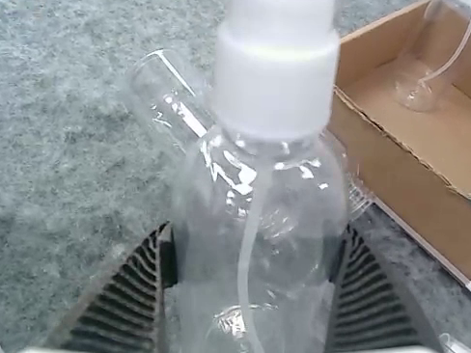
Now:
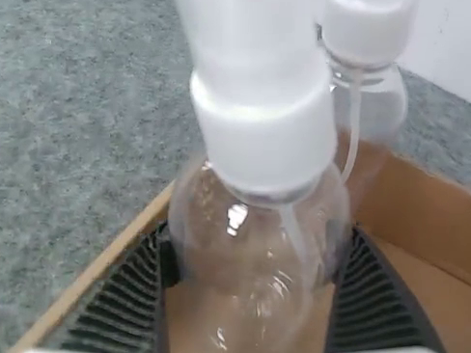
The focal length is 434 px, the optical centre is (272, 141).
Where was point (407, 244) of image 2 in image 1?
out of view
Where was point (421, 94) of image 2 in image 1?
out of view
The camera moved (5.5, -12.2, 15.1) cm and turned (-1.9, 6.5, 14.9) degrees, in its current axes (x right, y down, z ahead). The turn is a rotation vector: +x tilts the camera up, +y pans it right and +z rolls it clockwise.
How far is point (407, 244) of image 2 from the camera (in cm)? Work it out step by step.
In image 1: out of view, so can't triangulate
Estimated depth ≈ 20.0 cm
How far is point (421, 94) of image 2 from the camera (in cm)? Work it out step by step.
In image 1: out of view, so can't triangulate
Estimated depth ≈ 28.6 cm
